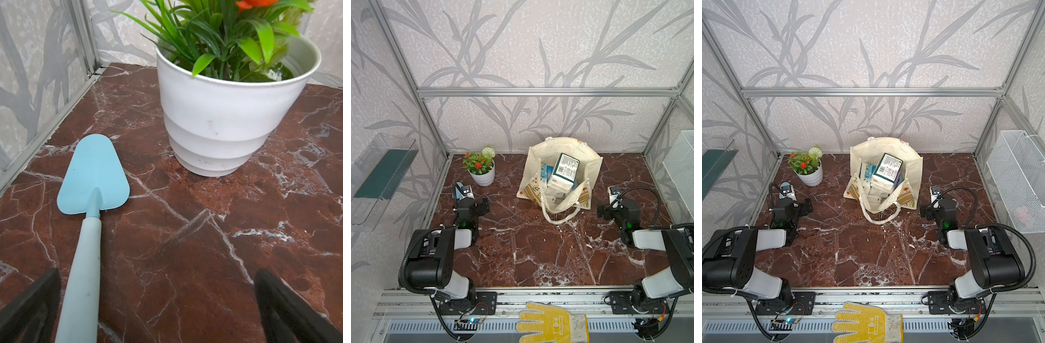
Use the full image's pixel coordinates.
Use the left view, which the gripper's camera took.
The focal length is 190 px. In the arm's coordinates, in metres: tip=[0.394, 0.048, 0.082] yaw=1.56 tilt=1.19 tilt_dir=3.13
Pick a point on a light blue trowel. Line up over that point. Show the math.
Light blue trowel: at (94, 172)
Spot straight below the gripper: (160, 304)
Gap right in the image ≈ -0.072 m
Gap up in the image ≈ 0.113 m
Image right, in the arm's axes = (cos(yaw), sin(yaw)) = (cos(1.56), sin(1.56)) = (0.011, 1.000)
Image up, in the arm's axes = (-sin(yaw), cos(yaw)) = (-1.000, 0.011)
Move = gap right × image right + gap up × image up = -0.072 × (0.011, 1.000) + 0.113 × (-1.000, 0.011) = (-0.114, -0.071) m
Target = tip + move = (0.394, 0.048) + (-0.114, -0.071) = (0.280, -0.023) m
Distance to move = √((-0.114)² + (-0.071)²) = 0.134 m
Lined up already (within 0.02 m)? 0.134 ≥ 0.02, so no
